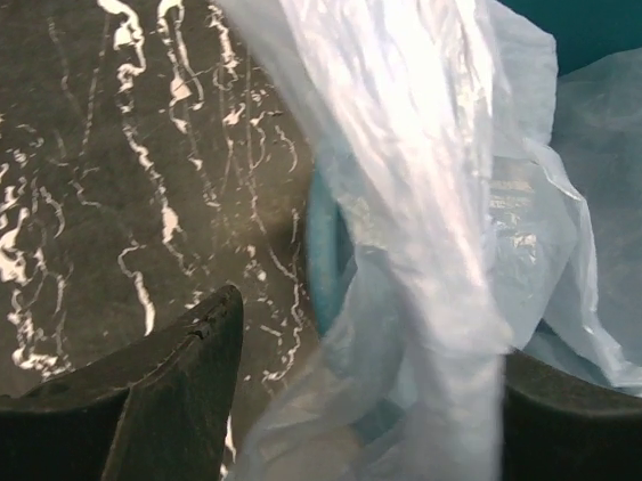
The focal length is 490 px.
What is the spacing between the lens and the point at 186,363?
0.305 ft

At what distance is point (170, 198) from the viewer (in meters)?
0.40

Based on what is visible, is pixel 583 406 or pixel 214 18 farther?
pixel 214 18

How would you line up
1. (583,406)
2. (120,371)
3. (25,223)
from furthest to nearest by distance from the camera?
1. (25,223)
2. (120,371)
3. (583,406)

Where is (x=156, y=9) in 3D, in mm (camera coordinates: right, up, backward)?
(-134, 189, -405)

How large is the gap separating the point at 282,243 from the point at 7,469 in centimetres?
35.7

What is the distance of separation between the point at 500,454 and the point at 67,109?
416 millimetres

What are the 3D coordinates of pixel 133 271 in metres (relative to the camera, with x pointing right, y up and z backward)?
(-0.147, -0.025, -0.391)

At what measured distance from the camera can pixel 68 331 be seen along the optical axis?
383mm

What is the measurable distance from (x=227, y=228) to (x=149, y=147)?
90 millimetres

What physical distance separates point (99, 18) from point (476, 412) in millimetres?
431

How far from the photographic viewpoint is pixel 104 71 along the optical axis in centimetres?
39.8

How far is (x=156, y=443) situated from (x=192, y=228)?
331 millimetres

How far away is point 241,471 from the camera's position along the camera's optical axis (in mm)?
389

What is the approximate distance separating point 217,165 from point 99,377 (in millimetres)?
333

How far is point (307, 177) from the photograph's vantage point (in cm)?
40.8

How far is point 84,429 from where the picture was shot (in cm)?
5.6

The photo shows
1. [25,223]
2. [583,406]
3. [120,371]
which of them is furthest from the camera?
[25,223]

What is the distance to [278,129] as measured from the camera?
40.9cm

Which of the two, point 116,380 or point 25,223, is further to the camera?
point 25,223

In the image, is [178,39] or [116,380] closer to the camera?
[116,380]

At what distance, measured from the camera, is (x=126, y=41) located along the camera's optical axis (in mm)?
401

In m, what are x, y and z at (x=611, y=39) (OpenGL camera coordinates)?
(0.176, 0.122, -0.291)
